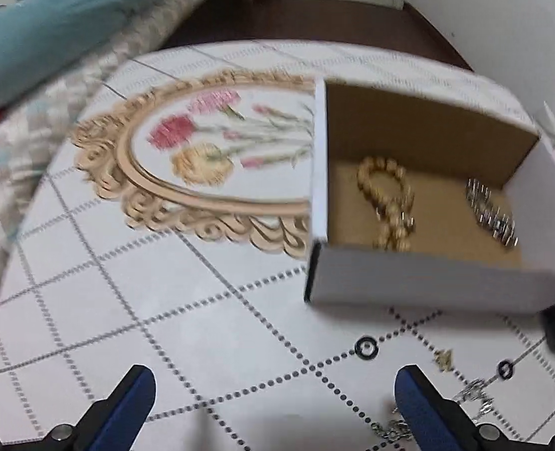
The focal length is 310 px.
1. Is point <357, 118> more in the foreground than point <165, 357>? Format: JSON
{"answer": false}
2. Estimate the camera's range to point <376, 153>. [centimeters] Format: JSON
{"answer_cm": 21.9}
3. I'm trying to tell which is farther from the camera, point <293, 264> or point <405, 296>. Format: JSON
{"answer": "point <293, 264>"}
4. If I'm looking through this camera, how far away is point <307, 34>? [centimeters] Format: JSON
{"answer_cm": 131.8}
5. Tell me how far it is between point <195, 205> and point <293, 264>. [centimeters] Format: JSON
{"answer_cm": 8.1}
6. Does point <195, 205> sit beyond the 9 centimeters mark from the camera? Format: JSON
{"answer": true}
